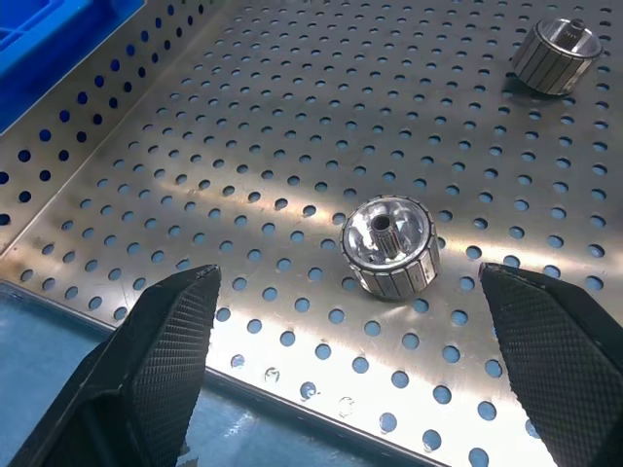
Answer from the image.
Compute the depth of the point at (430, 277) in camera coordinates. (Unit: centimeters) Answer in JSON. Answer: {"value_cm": 15.9}
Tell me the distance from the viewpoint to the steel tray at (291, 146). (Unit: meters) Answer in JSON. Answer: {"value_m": 0.224}
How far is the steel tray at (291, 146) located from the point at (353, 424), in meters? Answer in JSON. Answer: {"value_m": 0.148}
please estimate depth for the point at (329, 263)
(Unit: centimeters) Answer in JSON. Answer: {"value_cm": 18.0}
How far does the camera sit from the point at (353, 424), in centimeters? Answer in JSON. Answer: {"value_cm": 14.4}
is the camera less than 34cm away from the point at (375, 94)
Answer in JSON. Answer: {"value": true}
